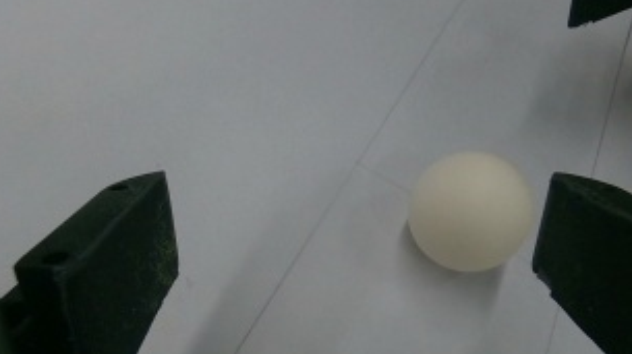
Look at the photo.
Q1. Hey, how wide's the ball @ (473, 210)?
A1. 3.9 centimetres.

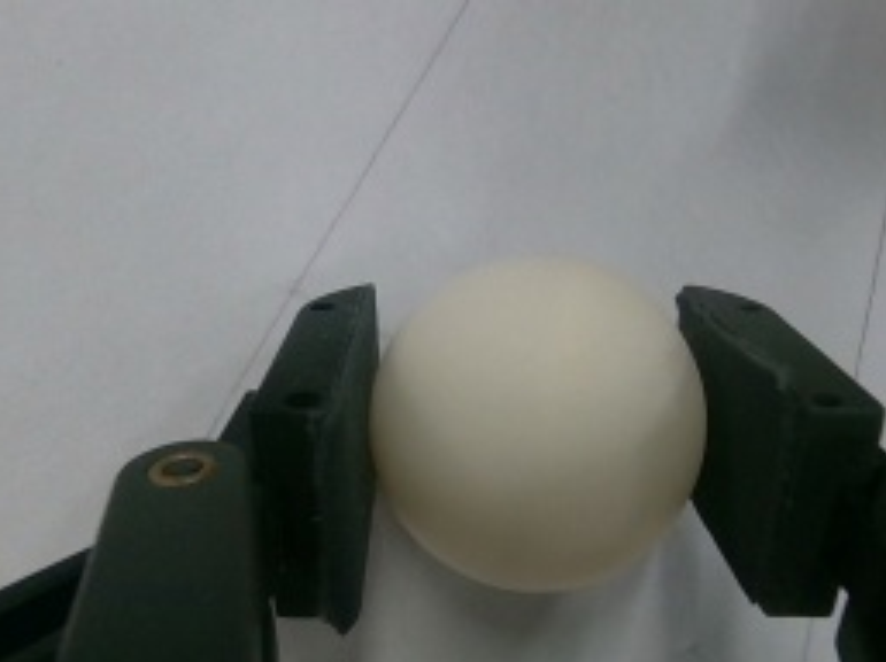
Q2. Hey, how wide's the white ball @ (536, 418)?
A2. 3.4 centimetres.

